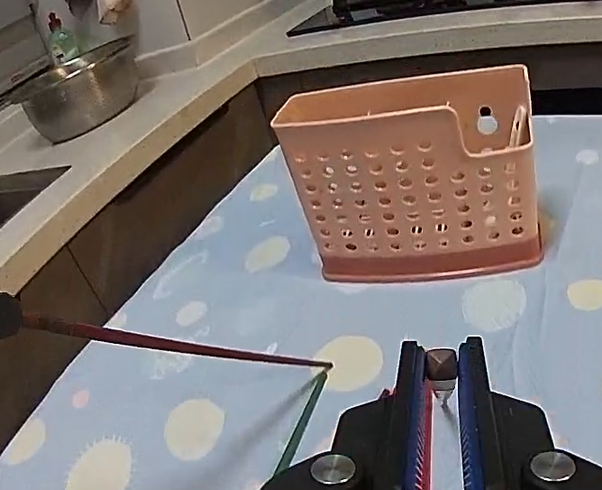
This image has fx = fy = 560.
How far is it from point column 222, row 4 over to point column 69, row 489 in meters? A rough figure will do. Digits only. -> 1.02
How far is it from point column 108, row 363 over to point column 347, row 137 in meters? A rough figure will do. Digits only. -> 0.29
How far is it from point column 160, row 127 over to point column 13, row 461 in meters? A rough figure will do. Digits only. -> 0.54
